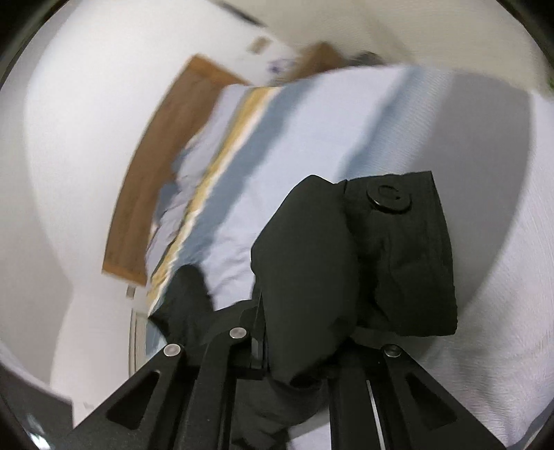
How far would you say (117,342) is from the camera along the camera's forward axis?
1.30m

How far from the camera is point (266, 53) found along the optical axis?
109.7 centimetres

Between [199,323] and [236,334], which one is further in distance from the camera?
[199,323]

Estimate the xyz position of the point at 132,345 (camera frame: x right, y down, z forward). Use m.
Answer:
(-1.378, 1.013, 1.406)

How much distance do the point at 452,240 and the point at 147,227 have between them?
1.71 m

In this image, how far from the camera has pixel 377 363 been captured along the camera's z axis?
2.43 inches

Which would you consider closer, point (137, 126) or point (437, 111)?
point (437, 111)

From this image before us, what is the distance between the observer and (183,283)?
0.53 metres

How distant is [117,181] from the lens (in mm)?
1136

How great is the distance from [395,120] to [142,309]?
2.42 m

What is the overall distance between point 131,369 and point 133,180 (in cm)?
153.8

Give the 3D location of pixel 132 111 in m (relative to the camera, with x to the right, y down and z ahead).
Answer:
(-0.974, -0.807, 0.962)

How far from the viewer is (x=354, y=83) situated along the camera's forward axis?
367mm

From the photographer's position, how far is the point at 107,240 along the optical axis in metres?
1.28

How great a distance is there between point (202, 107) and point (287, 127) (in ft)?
3.12

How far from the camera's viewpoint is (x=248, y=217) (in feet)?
1.70

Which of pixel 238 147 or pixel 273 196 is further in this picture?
pixel 238 147
